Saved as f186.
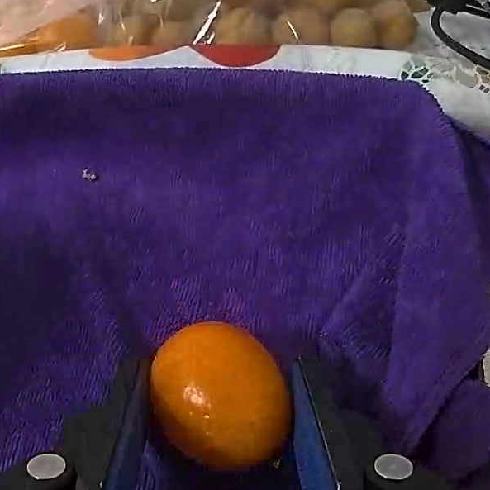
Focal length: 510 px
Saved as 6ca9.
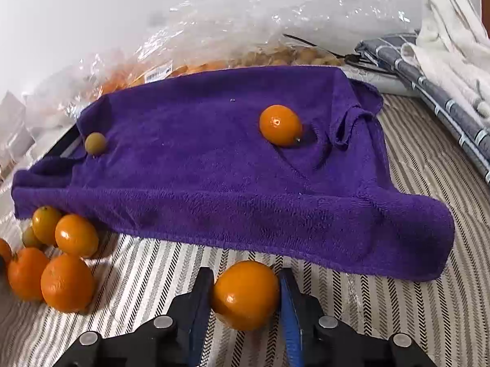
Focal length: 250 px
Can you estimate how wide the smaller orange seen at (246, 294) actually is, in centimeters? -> 3
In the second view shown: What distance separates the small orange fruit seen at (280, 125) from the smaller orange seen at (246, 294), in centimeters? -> 13
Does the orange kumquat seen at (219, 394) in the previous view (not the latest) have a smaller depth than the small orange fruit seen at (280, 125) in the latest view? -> yes
